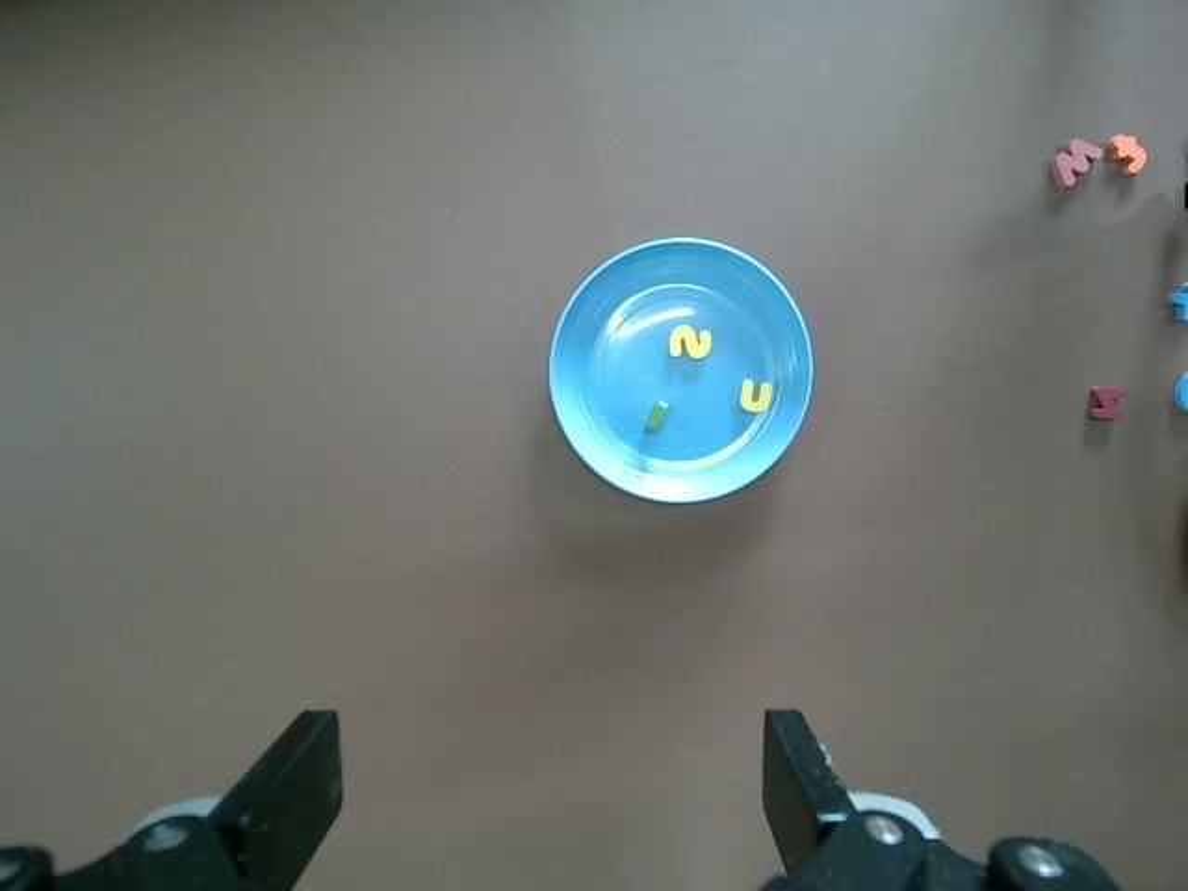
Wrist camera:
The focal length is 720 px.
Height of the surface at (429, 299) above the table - 0 mm
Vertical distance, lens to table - 567 mm
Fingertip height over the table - 410 mm
